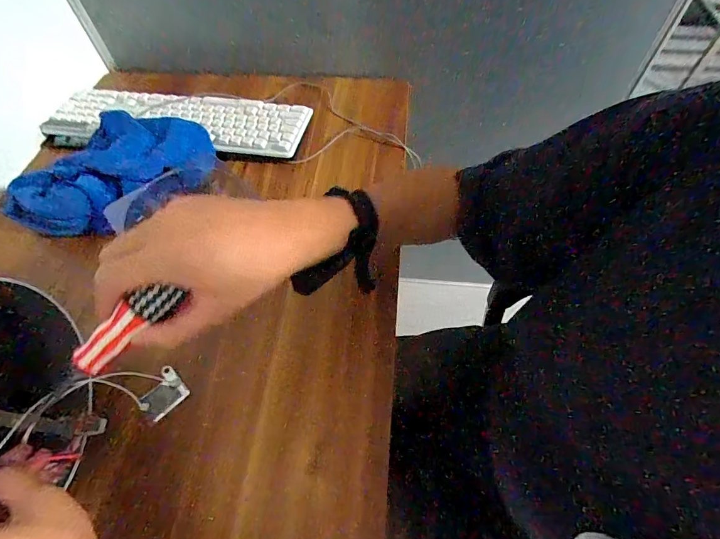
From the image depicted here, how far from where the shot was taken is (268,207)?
288 mm

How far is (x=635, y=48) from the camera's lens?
0.614 m

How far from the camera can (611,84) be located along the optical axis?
0.669 meters

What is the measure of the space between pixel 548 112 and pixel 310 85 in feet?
1.399

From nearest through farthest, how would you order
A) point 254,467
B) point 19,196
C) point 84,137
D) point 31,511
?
point 31,511, point 254,467, point 19,196, point 84,137

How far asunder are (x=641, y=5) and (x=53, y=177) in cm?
86.0

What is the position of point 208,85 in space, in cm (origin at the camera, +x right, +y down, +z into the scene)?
(-30.6, -37.0, 75.6)

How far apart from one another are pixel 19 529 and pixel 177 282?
17.5 cm

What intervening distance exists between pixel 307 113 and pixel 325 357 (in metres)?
0.408

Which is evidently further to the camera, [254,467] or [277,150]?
[277,150]

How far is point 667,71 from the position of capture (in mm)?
664

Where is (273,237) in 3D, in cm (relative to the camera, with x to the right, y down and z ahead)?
(-6.4, -2.3, 27.7)

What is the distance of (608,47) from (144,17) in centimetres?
77.7

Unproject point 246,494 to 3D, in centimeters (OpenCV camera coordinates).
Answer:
(-10.6, 20.8, 34.9)

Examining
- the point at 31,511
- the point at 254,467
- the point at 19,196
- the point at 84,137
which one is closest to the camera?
the point at 31,511

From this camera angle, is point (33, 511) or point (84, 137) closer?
point (33, 511)

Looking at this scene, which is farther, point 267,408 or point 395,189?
point 395,189

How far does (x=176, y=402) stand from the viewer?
390 millimetres

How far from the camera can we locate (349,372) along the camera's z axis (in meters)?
0.421

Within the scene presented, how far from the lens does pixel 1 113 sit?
809 mm

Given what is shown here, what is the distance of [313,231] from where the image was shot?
0.296 meters

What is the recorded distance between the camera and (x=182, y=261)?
9.68 inches

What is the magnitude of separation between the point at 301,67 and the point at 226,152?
0.226m
